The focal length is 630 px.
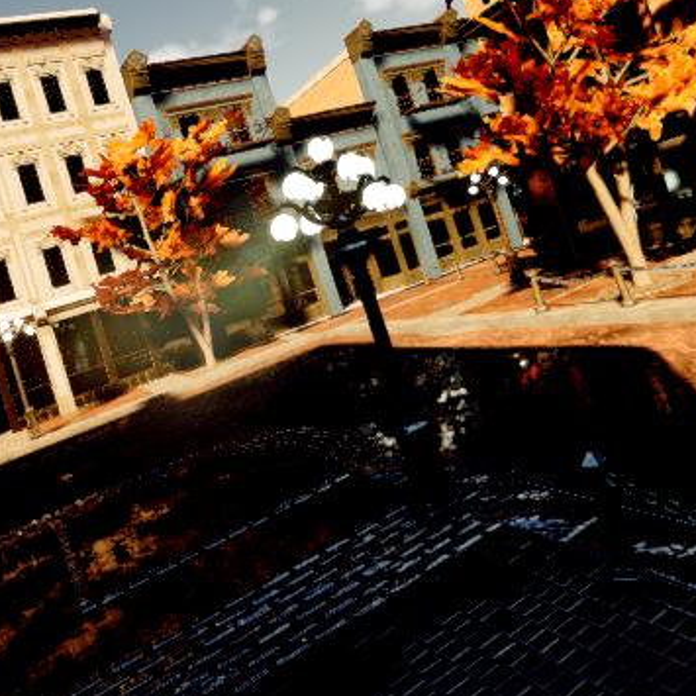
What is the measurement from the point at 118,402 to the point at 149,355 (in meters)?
2.80

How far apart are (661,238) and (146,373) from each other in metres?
16.5

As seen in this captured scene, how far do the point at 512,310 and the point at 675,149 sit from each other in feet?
19.8

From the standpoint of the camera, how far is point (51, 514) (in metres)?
9.88

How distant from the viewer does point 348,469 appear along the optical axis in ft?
26.7

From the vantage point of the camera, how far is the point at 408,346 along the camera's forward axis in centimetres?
1533

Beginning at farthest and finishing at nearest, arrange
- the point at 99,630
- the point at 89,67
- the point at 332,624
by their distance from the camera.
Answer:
1. the point at 89,67
2. the point at 99,630
3. the point at 332,624

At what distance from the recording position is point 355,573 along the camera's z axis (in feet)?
18.8

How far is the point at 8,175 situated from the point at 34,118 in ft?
7.20

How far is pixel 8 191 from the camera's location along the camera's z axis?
19.5m

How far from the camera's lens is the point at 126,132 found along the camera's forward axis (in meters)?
21.4

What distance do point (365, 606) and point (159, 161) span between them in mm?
16983

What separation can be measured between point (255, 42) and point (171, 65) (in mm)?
3569

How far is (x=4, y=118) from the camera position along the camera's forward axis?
1937 cm

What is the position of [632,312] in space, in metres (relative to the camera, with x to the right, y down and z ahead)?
(4.82, -0.71, 11.50)

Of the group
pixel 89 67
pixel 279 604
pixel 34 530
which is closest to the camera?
pixel 279 604

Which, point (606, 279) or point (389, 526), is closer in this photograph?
point (389, 526)

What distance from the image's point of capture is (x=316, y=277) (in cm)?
2474

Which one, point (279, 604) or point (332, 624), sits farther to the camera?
point (279, 604)

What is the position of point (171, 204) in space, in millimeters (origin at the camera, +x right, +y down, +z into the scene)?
(-5481, -4424, 18450)

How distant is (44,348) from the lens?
65.9 ft

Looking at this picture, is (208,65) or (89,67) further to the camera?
(208,65)

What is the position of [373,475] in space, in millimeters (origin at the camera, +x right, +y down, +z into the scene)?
(243, 1406, 7722)
